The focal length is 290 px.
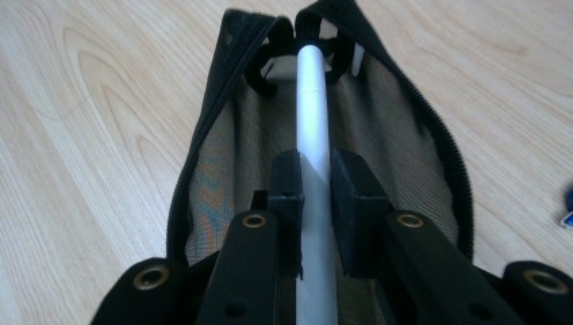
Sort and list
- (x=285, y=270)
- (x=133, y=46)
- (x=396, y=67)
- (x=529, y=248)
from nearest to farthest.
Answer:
(x=285, y=270), (x=396, y=67), (x=529, y=248), (x=133, y=46)

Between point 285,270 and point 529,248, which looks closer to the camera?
point 285,270

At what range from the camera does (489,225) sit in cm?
15.4

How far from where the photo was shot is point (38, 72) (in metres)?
0.209

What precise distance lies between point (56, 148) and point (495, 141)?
0.270m

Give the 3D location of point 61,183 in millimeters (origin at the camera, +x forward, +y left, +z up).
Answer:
(180, 139, -13)

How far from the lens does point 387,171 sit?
0.167m

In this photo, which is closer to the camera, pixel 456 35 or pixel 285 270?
pixel 285 270

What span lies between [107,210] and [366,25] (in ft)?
0.557

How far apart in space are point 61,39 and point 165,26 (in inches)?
3.14

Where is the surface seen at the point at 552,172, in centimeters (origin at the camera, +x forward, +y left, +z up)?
(16.1, -14.7, -0.6)

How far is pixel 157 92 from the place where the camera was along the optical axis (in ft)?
0.644

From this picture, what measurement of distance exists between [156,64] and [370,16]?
0.154 metres

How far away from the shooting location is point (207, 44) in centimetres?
20.7

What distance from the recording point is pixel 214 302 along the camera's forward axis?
50 millimetres

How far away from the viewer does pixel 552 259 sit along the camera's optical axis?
14.7cm

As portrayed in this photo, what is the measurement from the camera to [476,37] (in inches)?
7.60

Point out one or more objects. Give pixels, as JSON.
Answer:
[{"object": "open pouch", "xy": [223, 168]}]
